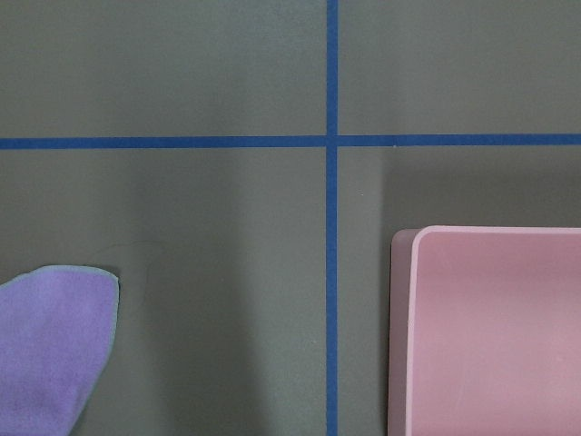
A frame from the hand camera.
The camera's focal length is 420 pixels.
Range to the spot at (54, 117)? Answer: 38.2 cm.
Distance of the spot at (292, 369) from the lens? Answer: 38.6 cm.
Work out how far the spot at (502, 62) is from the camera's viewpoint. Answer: 37.6 cm.
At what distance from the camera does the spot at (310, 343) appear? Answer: 38.6 cm.
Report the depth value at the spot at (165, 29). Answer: 37.9 cm.
